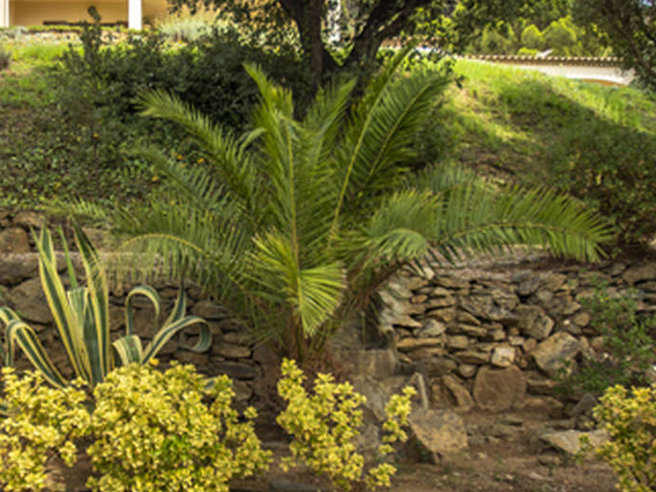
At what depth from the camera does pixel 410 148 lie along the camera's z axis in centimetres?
608

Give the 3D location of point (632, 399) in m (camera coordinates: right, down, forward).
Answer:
(1.68, 0.88, 5.51)

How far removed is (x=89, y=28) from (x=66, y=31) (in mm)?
5034

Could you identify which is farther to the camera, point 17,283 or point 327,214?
point 17,283

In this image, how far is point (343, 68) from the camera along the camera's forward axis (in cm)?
974

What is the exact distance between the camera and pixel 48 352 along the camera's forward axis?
275 inches

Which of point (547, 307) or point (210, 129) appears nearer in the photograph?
point (210, 129)

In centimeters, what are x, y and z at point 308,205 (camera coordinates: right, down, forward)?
(-13, -23, 541)

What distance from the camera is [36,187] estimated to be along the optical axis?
9.10 m

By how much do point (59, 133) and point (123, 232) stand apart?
16.3ft

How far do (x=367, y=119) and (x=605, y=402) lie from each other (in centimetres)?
210

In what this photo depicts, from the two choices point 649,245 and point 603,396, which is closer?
point 603,396

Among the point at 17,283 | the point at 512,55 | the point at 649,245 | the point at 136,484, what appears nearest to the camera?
the point at 136,484

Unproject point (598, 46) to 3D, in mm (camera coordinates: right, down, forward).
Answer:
(3467, -2579, 13261)

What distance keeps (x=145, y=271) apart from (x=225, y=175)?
2.64ft

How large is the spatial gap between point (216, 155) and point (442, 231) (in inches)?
56.9

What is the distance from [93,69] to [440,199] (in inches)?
243

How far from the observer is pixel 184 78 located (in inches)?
394

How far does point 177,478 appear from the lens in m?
4.85

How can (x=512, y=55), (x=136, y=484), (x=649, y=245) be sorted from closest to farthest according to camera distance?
1. (x=136, y=484)
2. (x=649, y=245)
3. (x=512, y=55)

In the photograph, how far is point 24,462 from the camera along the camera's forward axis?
491 cm

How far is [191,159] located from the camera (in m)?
9.62

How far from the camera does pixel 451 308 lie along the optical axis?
794 cm
